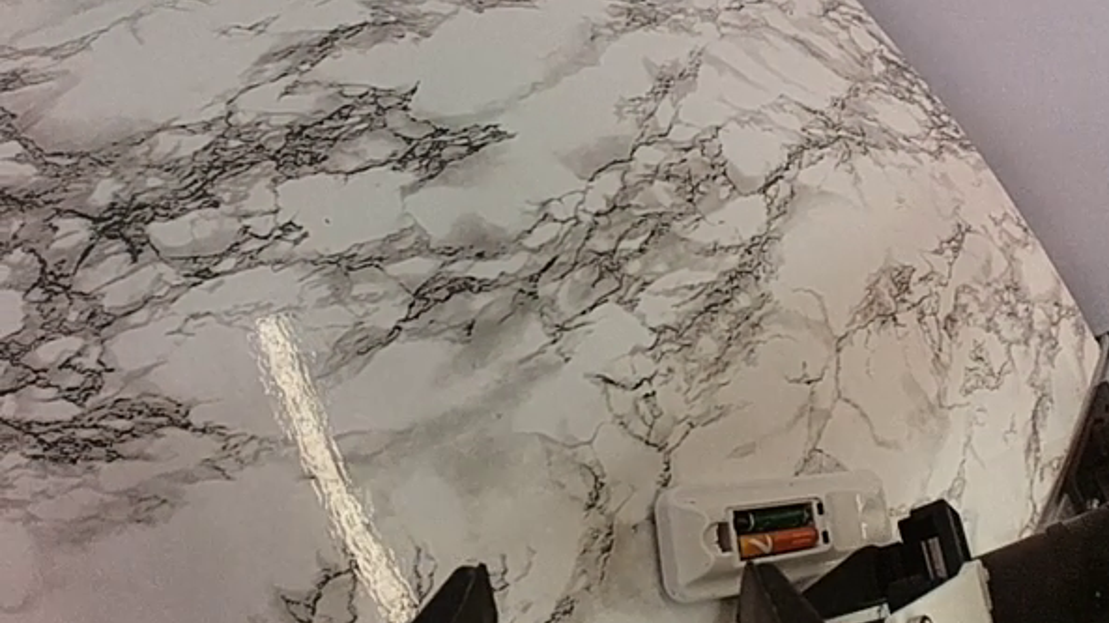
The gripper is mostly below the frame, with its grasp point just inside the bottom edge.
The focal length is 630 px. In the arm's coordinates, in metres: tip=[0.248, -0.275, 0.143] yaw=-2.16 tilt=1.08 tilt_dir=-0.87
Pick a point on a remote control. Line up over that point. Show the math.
Remote control: at (771, 532)
Going straight down, the gripper lands at: (443, 615)
Error right in the picture: about 0.130 m
Error up in the picture: about 0.035 m
Picture right, in the arm's axes = (cos(yaw), sin(yaw)) = (cos(-2.16), sin(-2.16)) = (-0.556, -0.831)
Picture up, in the arm's axes = (-sin(yaw), cos(yaw)) = (0.831, -0.556)
Move = error right * picture right + error up * picture up = 0.130 * (-0.556, -0.831) + 0.035 * (0.831, -0.556) = (-0.043, -0.127) m
Goal = tip + move = (0.248, -0.275) + (-0.043, -0.127) = (0.205, -0.402) m
Length of the move = sqrt((-0.043)^2 + (-0.127)^2) = 0.134 m
Already lined up (within 0.02 m)? 0.134 >= 0.02, so no
